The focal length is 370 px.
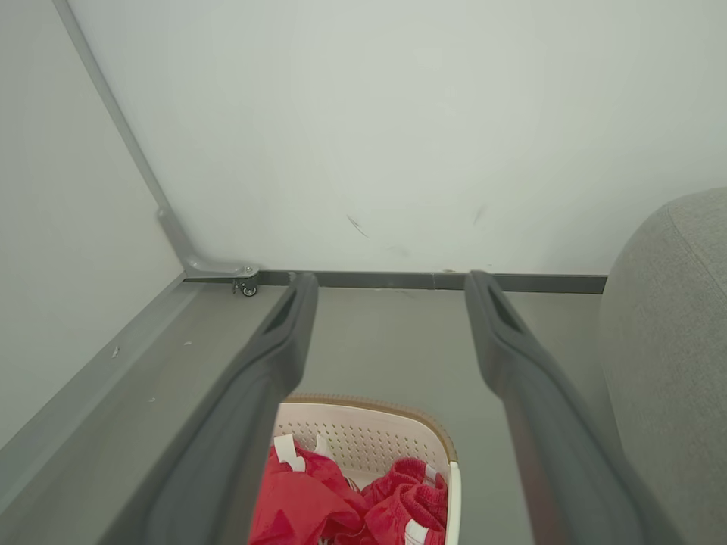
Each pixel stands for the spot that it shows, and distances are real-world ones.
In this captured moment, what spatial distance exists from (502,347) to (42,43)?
3.328 ft

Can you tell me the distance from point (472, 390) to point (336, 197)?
47.0 centimetres

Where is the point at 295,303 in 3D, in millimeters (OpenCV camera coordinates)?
(-18, 8, 100)

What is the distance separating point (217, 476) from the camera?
0.062 meters

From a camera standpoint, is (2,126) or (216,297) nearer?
(2,126)

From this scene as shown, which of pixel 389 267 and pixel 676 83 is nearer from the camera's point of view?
pixel 676 83

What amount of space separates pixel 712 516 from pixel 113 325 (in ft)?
3.225

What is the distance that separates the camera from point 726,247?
308 millimetres

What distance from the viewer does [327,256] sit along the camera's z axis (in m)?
0.905

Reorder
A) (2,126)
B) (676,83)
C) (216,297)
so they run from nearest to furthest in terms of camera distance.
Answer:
(676,83) → (2,126) → (216,297)

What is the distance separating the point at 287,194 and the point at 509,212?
46.2 centimetres

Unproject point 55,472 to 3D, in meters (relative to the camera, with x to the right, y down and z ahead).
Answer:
(-0.567, 0.368, 0.659)

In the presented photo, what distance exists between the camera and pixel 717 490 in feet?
0.740

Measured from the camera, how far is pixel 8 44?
67.2 cm

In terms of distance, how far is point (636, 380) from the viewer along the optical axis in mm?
363

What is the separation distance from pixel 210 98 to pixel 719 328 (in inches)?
33.41

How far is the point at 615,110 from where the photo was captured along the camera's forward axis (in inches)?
22.70

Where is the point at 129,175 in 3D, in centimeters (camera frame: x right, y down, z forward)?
(-53.8, -22.4, 88.9)

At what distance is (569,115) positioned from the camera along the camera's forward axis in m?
0.600

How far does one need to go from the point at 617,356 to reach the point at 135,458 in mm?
786

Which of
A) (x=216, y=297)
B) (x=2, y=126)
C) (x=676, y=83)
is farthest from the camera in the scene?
(x=216, y=297)

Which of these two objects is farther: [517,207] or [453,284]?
[453,284]

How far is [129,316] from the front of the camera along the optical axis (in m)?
0.860
